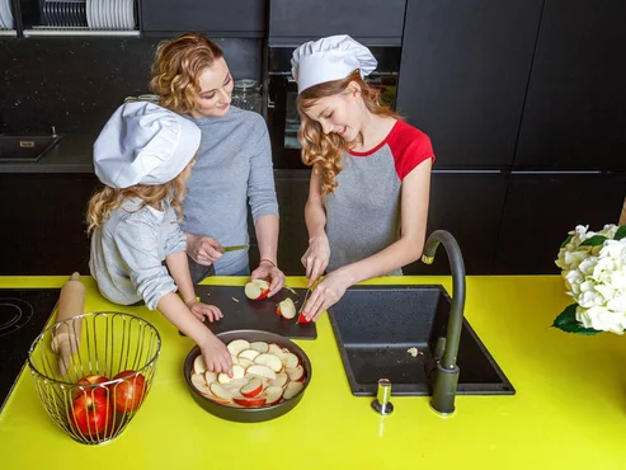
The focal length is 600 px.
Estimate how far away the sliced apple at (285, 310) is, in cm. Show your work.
Edges: (287, 297), (287, 320)
Physical span ~ 5.2 cm
Span in pixels = 320 - 297 = 23 px
Depth = focal length * physical span / span in pixels = 600 * 5.2 / 23 = 135.7 cm
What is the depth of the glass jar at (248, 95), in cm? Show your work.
Edges: (247, 78), (247, 110)
Physical span ~ 14.9 cm
Span in pixels = 110 - 78 = 32 px
Depth = focal length * physical span / span in pixels = 600 * 14.9 / 32 = 279.4 cm
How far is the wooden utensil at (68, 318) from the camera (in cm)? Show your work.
Edges: (76, 272), (61, 375)
Physical span ~ 21.6 cm
Span in pixels = sqrt((76 - 61)**2 + (375 - 272)**2) = 104 px
Depth = focal length * physical span / span in pixels = 600 * 21.6 / 104 = 124.6 cm
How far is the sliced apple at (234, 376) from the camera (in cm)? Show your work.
Edges: (217, 379), (245, 370)
Physical span ~ 5.7 cm
Span in pixels = sqrt((245 - 217)**2 + (379 - 370)**2) = 29 px
Depth = focal length * physical span / span in pixels = 600 * 5.7 / 29 = 117.9 cm
